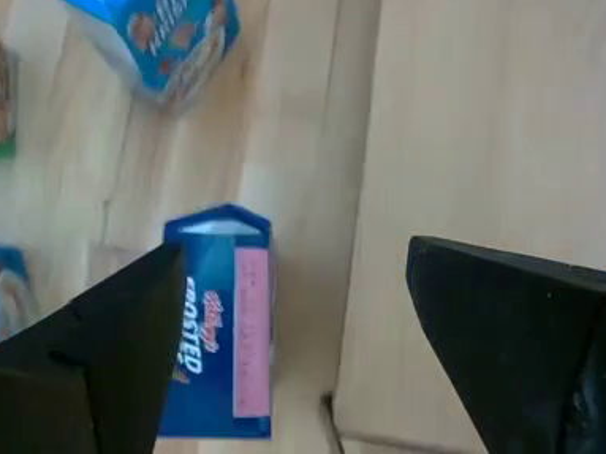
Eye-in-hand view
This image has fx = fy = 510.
To line the hand up with the blue cereal box seen at (222, 320), how far left or right, and how far up or down? Use centimeters. -> left 1.9 cm, down 4.9 cm
What forward advance puts the fingertips level with the blue cereal box seen at (222, 320)? Use centimeters. -> 4.7 cm
